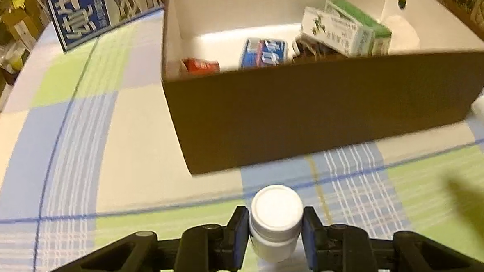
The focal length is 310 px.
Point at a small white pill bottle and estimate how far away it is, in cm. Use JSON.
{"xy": [276, 209], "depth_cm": 13.4}
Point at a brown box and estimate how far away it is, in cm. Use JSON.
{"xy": [235, 118], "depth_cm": 23.7}
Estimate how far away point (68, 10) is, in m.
0.363
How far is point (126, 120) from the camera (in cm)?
32.6
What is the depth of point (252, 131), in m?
0.255
